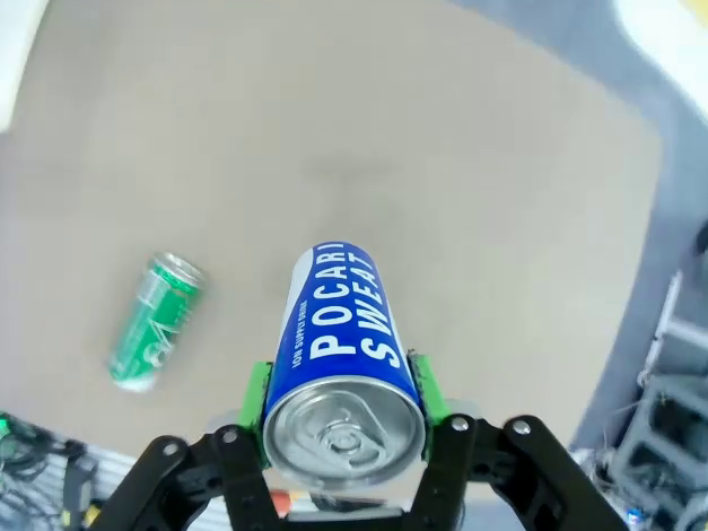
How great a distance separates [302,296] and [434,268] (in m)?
0.278

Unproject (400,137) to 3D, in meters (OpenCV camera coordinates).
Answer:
(0.047, -0.131, 0.401)

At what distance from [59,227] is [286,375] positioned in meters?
0.376

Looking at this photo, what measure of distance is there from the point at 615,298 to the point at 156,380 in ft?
1.972

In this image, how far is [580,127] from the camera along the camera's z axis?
17.32 inches

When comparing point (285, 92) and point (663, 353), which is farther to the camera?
point (663, 353)

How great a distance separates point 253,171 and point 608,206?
0.445 meters

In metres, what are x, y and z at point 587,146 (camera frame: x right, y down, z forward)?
(0.298, -0.153, 0.446)

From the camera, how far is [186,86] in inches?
13.91

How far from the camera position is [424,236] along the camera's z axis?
0.424 meters

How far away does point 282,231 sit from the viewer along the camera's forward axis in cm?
39.6

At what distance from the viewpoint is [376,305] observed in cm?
16.7

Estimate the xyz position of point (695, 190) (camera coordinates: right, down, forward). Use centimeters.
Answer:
(176.1, -39.4, 155.0)

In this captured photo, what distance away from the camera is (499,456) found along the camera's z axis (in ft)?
0.321

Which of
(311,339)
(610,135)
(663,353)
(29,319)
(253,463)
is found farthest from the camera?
(663,353)

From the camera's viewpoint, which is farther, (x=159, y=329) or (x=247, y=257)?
(x=247, y=257)

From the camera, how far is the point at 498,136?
0.421 m

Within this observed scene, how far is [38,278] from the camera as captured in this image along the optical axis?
35.2cm

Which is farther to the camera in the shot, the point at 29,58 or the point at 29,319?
the point at 29,319

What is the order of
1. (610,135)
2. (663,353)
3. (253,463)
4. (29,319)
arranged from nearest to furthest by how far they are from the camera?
(253,463) < (29,319) < (610,135) < (663,353)

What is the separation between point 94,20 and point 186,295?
12.55 inches

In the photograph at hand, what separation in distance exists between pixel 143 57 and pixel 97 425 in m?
0.413

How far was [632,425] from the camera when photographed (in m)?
1.656
